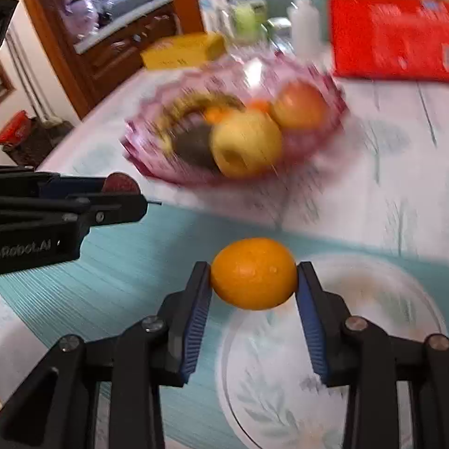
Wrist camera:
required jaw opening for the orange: 35 millimetres.
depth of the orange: 105 millimetres.
